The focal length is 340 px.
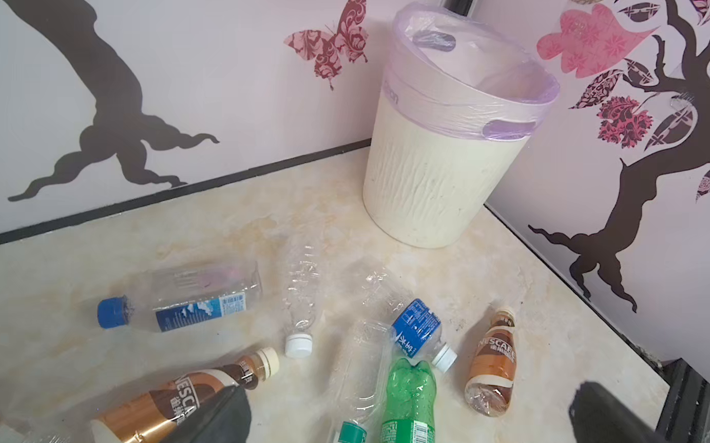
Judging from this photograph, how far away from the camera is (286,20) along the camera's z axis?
1.839 feet

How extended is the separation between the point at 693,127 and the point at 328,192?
0.613 metres

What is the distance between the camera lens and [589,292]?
2.213ft

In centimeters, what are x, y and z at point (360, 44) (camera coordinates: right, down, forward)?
(1.6, -32.5, 66.9)

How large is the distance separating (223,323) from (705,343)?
791mm

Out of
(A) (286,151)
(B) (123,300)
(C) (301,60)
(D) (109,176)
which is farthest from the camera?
(A) (286,151)

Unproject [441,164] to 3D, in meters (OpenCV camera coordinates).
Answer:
(0.127, -0.077, 0.478)

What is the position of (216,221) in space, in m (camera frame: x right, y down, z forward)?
(-0.207, -0.002, 0.572)

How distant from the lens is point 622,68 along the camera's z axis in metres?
0.510

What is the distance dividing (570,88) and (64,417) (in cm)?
82.2

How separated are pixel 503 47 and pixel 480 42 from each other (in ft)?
0.140

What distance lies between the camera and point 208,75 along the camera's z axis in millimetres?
550

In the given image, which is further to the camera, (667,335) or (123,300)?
(667,335)

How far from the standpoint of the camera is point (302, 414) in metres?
0.424

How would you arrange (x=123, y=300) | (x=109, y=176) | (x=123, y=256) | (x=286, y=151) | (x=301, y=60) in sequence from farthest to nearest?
(x=286, y=151) → (x=301, y=60) → (x=109, y=176) → (x=123, y=256) → (x=123, y=300)

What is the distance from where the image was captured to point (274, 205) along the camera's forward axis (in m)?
0.616

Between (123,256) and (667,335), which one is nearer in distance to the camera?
(123,256)

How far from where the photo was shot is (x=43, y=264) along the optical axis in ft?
1.582

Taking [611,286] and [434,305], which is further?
[611,286]

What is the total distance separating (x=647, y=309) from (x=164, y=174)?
89.4 centimetres

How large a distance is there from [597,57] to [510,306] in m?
0.436

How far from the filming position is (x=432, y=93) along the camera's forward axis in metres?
0.426

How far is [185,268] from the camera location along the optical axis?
0.515m
